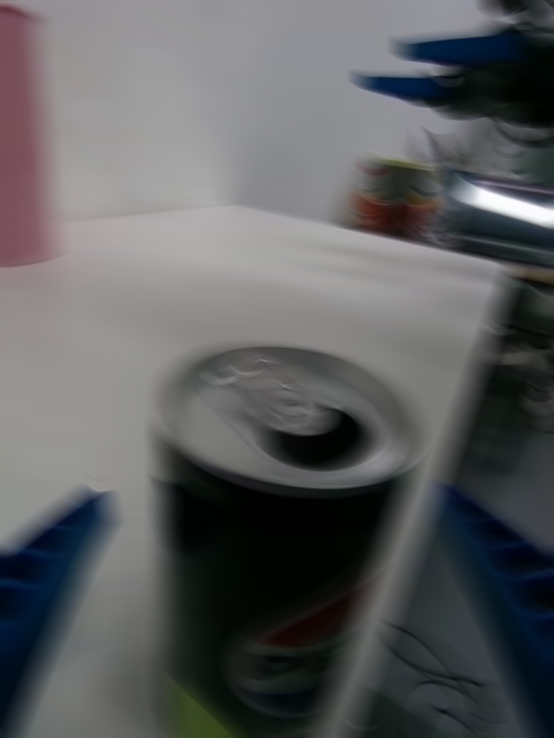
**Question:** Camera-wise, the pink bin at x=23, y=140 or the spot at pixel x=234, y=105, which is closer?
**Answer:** the pink bin at x=23, y=140

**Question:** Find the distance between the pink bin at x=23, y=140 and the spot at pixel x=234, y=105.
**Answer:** ~59.1cm

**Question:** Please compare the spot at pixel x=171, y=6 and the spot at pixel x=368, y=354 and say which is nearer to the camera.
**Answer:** the spot at pixel x=368, y=354

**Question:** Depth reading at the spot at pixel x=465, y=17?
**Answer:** ~201.1cm

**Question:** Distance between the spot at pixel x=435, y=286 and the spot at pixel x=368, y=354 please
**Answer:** ~27.2cm

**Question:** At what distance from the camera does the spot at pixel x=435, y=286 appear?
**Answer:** ~59.1cm

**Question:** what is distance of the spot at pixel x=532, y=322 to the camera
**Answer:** ~197.4cm

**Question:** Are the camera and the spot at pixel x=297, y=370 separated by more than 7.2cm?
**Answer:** yes

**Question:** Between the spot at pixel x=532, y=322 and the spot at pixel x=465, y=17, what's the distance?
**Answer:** ~139.6cm

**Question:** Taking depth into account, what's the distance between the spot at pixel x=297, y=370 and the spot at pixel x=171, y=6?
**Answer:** ~84.9cm

